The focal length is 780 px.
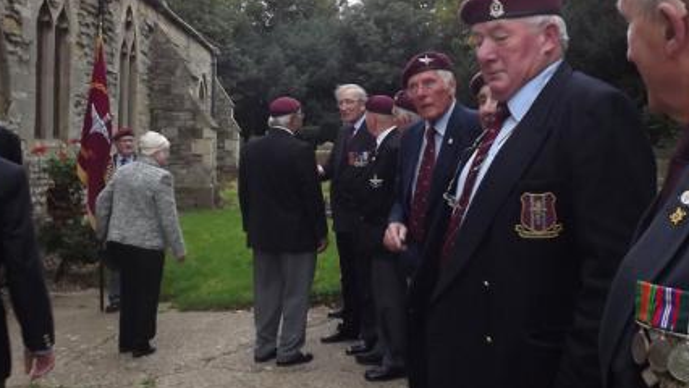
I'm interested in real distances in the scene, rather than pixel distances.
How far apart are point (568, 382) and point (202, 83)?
79.1ft

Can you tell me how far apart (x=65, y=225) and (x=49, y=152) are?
2.46 meters

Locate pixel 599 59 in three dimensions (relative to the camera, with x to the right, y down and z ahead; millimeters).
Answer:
(7378, -3914, 22442)

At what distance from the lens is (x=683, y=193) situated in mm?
1472

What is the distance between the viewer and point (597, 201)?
2.41 metres

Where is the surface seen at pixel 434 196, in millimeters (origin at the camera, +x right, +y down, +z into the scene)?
(441, 11, 3821)

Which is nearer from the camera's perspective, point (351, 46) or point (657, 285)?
point (657, 285)

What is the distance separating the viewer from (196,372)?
633cm

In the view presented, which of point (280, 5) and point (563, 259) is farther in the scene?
point (280, 5)

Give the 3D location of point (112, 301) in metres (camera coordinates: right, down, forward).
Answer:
(-2.60, 1.20, 8.71)

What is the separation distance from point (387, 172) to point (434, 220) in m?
3.18

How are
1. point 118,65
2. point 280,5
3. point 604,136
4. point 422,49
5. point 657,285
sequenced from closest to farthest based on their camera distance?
point 657,285
point 604,136
point 118,65
point 422,49
point 280,5

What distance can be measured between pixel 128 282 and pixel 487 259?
484 centimetres

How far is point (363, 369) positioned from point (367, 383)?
1.32 ft

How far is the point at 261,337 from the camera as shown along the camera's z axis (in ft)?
22.0

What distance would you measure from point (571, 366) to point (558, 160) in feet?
2.11

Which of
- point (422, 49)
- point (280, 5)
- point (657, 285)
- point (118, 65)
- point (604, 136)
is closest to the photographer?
point (657, 285)

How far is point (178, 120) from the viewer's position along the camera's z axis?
20.4 m

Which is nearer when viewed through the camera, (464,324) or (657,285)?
(657,285)

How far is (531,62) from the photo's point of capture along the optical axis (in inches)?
108

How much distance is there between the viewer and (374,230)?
20.5ft

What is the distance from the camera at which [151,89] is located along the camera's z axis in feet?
66.5

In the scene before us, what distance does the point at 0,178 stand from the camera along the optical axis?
3.28 m
